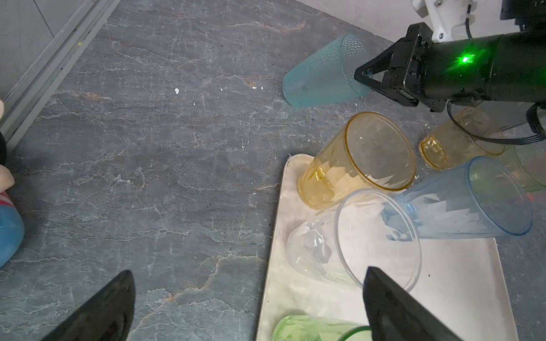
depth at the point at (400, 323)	8.1 centimeters
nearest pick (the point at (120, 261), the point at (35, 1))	the point at (120, 261)
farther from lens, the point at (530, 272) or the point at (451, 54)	the point at (530, 272)
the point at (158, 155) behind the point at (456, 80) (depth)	7.7 centimeters
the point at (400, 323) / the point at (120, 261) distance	28.7 centimeters
